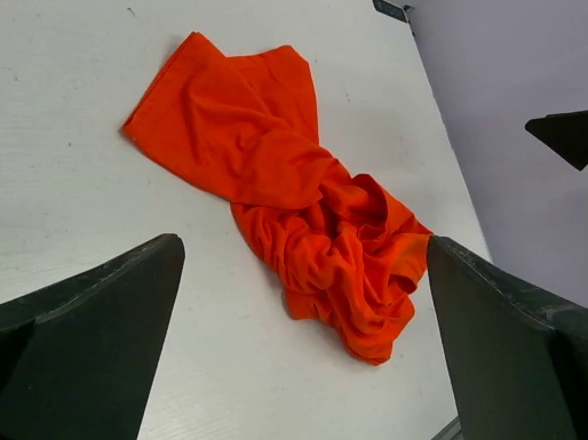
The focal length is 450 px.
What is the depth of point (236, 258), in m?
0.440
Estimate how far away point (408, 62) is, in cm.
83.8
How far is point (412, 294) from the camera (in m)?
0.619
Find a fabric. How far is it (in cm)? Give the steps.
Pixel: (229, 122)
Opposite edges: (175, 54), (413, 313)
Span in pixels = sqrt((413 - 175)^2 + (313 - 54)^2) = 352 px
True span: about 39.7 cm
Distance = focal length * true span / span in pixels = 450 * 39.7 / 352 = 50.8 cm
